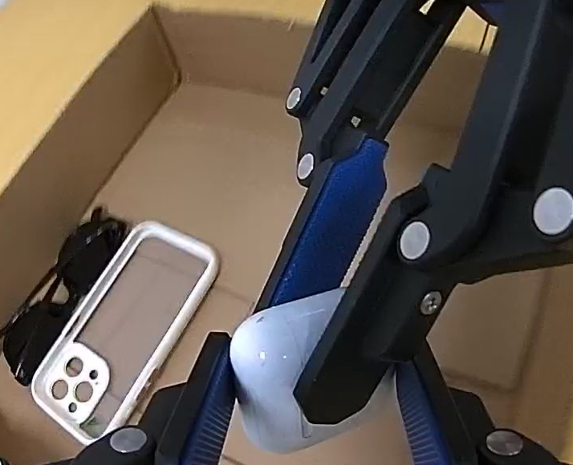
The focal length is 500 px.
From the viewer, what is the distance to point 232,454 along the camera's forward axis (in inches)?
10.06

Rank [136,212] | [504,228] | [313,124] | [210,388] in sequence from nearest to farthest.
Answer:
[504,228], [210,388], [313,124], [136,212]

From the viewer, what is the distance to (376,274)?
0.09m

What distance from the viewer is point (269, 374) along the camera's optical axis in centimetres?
10.7

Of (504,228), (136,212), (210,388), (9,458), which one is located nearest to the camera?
(504,228)

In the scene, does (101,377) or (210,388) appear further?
(101,377)

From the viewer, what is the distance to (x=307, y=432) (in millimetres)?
112

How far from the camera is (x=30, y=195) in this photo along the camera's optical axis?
0.32 meters

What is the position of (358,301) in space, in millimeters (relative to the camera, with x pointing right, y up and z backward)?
(14, -13, -95)

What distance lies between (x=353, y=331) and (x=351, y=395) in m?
0.02

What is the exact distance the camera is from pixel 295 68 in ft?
1.18

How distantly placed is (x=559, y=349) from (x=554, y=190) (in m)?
0.23

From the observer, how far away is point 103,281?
0.33 m

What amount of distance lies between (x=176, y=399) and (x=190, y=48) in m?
0.36

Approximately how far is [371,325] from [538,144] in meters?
0.05

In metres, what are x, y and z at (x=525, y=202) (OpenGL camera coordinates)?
(0.038, 0.005, -0.072)

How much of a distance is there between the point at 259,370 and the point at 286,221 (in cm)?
22.5

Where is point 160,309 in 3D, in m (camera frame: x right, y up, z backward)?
(-0.082, -0.051, -0.313)

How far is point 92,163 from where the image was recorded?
1.202ft

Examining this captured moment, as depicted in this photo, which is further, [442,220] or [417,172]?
[417,172]

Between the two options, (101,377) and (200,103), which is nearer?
(101,377)

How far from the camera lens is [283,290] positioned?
4.79 inches

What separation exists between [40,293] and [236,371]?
0.938ft
